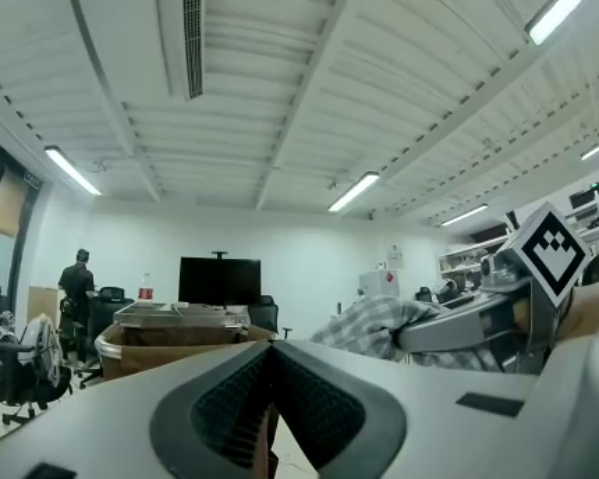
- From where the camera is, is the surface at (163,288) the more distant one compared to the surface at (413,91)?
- Yes.
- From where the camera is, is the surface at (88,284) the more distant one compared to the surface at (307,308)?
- No.
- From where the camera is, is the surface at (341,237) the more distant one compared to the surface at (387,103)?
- Yes.
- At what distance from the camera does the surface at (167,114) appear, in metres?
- 1.7 metres from the camera.
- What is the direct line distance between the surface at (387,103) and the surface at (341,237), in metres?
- The distance is about 2.7 metres.
